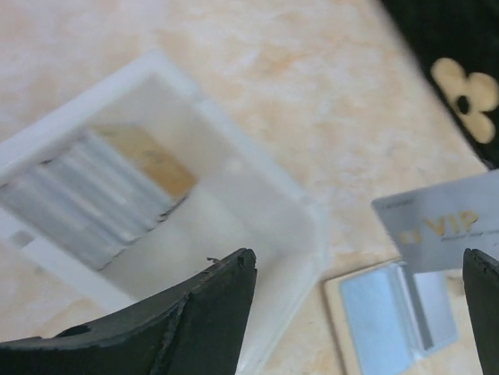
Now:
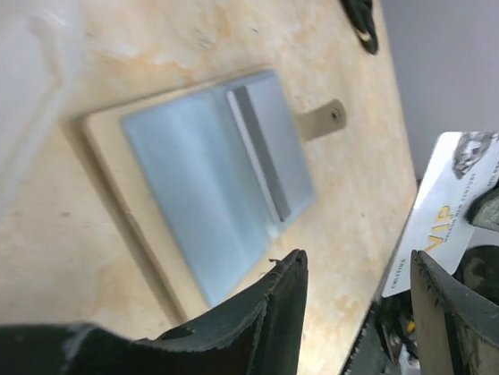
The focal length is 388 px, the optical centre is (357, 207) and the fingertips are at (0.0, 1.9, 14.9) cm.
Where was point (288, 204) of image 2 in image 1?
[432, 339]
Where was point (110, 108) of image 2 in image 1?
[336, 277]
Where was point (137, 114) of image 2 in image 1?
[347, 279]
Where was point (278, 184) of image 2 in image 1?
[426, 325]
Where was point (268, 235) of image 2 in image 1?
[413, 357]
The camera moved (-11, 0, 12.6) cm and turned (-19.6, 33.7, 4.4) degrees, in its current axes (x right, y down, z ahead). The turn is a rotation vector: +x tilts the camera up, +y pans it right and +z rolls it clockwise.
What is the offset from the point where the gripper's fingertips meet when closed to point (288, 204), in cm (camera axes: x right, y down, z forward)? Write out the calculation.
Same point in image 1: (432, 339)
Lens distortion: small
With the camera's turn undone = (432, 339) rotated by (19.6, -33.7, -4.4) degrees = (199, 204)
Parallax in x = 199 - 288 = -89 px
Pixels from centre = 199 - 357 = -158 px
Depth = (focal length * move right - pixels from centre * move ahead) / parallax = (388 * (-11) - (-158) * 12.6) / (-89) = (-4268 - (-1990.8)) / (-89) = -2277.2 / (-89) = 25.6 cm
Right of the camera = (x - centre x) * depth / focal length = (288 - 357) * 25.6 / 388 = -4.6 cm
Down from the camera = (y - centre y) * depth / focal length = (204 - 207) * 25.6 / 388 = -0.2 cm
From the fingertips = (right, down, depth) - fingertips = (-4.6, -0.2, 25.6) - (0.0, 1.9, 14.9) = (-4.6, -2.1, 10.7) cm
Between the fingers? no
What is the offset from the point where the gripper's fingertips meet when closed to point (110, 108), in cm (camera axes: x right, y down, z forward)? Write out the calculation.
Same point in image 1: (336, 277)
Lens distortion: small
With the camera's turn undone = (336, 277) rotated by (19.6, -33.7, -4.4) degrees = (67, 152)
Parallax in y = 152 - 108 = 44 px
Pixels from centre = 152 - 207 = -55 px
Depth = (focal length * move down - pixels from centre * move ahead) / parallax = (388 * 0 - (-55) * 12.6) / 44 = (0 - (-693)) / 44 = 693 / 44 = 15.8 cm
Right of the camera ~ -10.2 cm
Down from the camera ~ -4.1 cm
From the fingertips = (right, down, depth) - fingertips = (-10.2, -4.1, 15.8) - (0.0, 1.9, 14.9) = (-10.2, -6.0, 0.9) cm
Between the fingers? no
